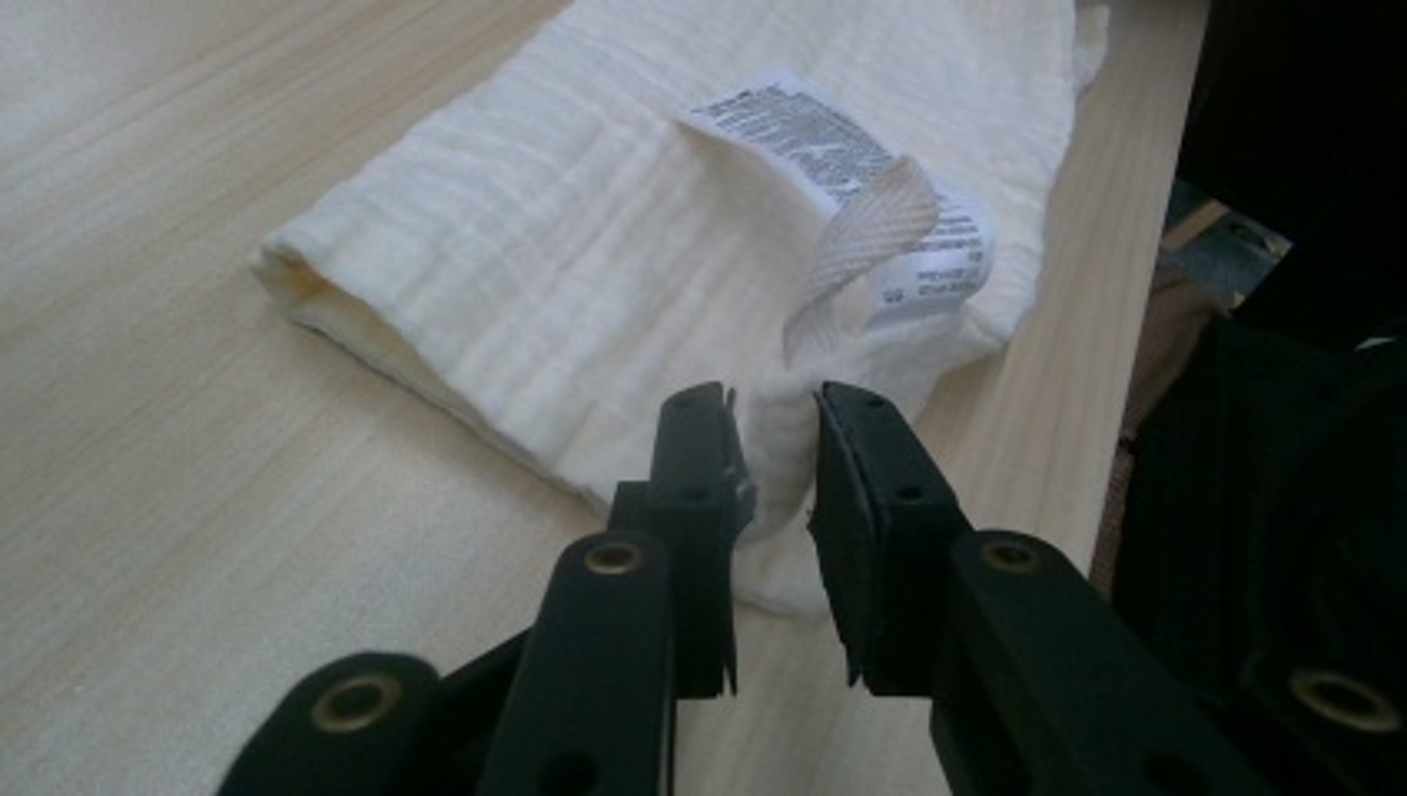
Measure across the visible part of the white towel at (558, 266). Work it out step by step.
Physical size ≈ 18.2 cm
Edge pixels: (253, 266), (1036, 266)
Size in pixels = 1036 - 253 = 783 px
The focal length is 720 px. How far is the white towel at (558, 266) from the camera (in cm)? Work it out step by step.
Depth = focal length × physical size / size in pixels = 720 × 18.2 / 783 = 16.7 cm
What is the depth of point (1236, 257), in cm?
145.1
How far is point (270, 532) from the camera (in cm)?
11.9
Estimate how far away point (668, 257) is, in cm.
16.5
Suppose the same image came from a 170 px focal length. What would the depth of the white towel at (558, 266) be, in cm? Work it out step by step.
Depth = focal length × physical size / size in pixels = 170 × 18.2 / 783 = 4.0 cm
